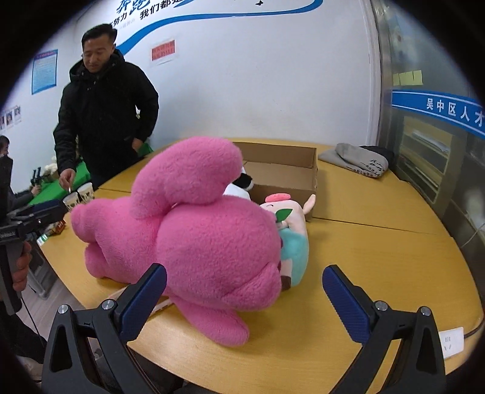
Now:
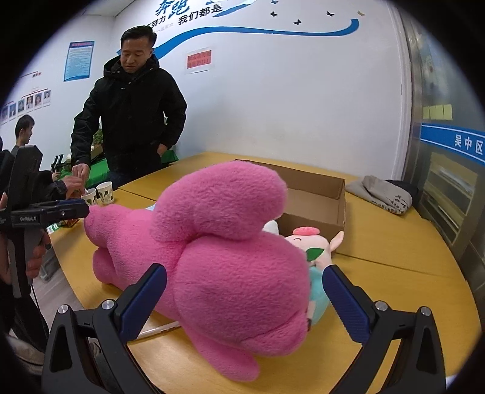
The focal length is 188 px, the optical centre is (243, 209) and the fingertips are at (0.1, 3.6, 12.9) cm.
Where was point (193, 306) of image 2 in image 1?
[174, 271]
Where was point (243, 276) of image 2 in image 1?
[211, 234]
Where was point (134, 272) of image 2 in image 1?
[122, 255]
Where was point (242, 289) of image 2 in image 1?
[211, 246]
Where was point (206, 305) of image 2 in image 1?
[184, 266]
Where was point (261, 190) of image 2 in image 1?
[216, 157]
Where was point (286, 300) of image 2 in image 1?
[254, 252]
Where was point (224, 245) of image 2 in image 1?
[194, 211]
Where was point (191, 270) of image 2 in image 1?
[168, 237]
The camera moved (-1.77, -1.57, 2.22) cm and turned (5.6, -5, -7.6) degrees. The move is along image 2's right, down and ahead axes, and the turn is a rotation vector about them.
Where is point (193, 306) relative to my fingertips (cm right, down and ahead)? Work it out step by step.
Same point in image 1: (174, 271)
Lens distortion: too large to triangulate
Depth by eye ≈ 13.7 cm
Right of the camera ≈ -4.1 cm
Down from the camera ≈ 8.0 cm
From the fingertips = (right, down, depth) − fingertips = (-4.1, 8.0, 13.7) − (0.1, 3.6, 12.9) = (-4.2, 4.4, 0.8) cm
If I closed now, would that point be between the fingertips? no
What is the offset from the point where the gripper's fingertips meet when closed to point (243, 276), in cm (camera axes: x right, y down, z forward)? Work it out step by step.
Same point in image 1: (211, 234)
Lens distortion: too large to triangulate
Depth by eye ≈ 13.1 cm
Right of the camera ≈ 0.0 cm
Down from the camera ≈ 4.9 cm
From the fingertips = (right, down, depth) − fingertips = (0.0, 4.9, 13.1) − (0.1, 3.6, 12.9) = (-0.1, 1.3, 0.2) cm
If I closed now, would that point be between the fingertips? maybe
